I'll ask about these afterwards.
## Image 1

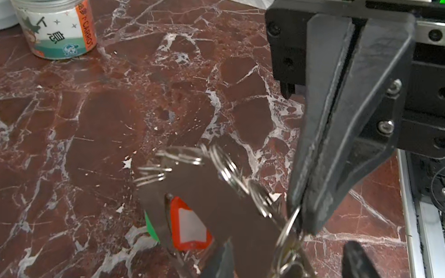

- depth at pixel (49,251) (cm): 31.6
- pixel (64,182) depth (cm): 35.5
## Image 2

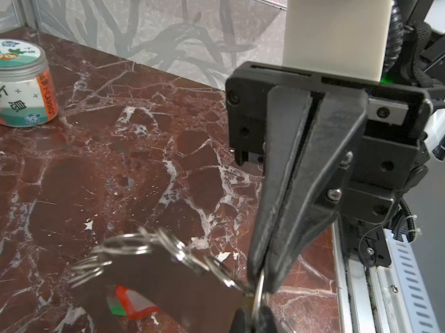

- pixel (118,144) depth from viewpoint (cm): 44.2
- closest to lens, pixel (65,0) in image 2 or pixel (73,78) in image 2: pixel (73,78) in image 2
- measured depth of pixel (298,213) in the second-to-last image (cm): 10.2
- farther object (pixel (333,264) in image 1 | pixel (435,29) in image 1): pixel (333,264) in image 1
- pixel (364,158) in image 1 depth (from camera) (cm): 13.2
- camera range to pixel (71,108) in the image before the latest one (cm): 41.9
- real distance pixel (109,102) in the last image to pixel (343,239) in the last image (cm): 45.4
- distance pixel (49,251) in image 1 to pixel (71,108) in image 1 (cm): 16.4
